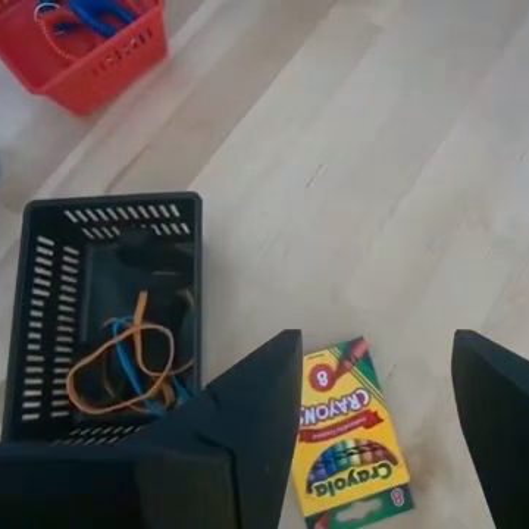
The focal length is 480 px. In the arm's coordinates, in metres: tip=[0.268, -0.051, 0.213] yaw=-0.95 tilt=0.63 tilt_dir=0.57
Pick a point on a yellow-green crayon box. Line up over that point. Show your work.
Yellow-green crayon box: pixel (350, 432)
Where the gripper would land: (337, 386)
Gap right in the picture ≈ 0.008 m
Gap up in the picture ≈ -0.029 m
Picture right, in the arm's axes = (cos(yaw), sin(yaw)) = (cos(-0.95), sin(-0.95)) = (0.582, -0.813)
Picture up, in the arm's axes = (-sin(yaw), cos(yaw)) = (0.813, 0.582)
Move = gap right × picture right + gap up × picture up = 0.008 × (0.582, -0.813) + (-0.029) × (0.813, 0.582) = (-0.019, -0.023) m
New position = tip + move = (0.268, -0.051) + (-0.019, -0.023) = (0.249, -0.074) m
Length of the move = √((-0.019)² + (-0.023)²) = 0.030 m
Lined up to begin with (within 0.02 m)? 0.030 ≥ 0.02, so no
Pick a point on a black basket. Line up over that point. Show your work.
Black basket: pixel (116, 338)
Where the gripper would land: (337, 386)
Gap right in the picture ≈ -0.145 m
Gap up in the picture ≈ 0.030 m
Picture right, in the arm's axes = (cos(yaw), sin(yaw)) = (cos(-0.95), sin(-0.95)) = (0.582, -0.813)
Picture up, in the arm's axes = (-sin(yaw), cos(yaw)) = (0.813, 0.582)
Move = gap right × picture right + gap up × picture up = -0.145 × (0.582, -0.813) + 0.030 × (0.813, 0.582) = (-0.060, 0.135) m
New position = tip + move = (0.268, -0.051) + (-0.060, 0.135) = (0.208, 0.084) m
Length of the move = √((-0.060)² + 0.135²) = 0.148 m
Lined up to begin with (within 0.02 m)? 0.148 ≥ 0.02, so no
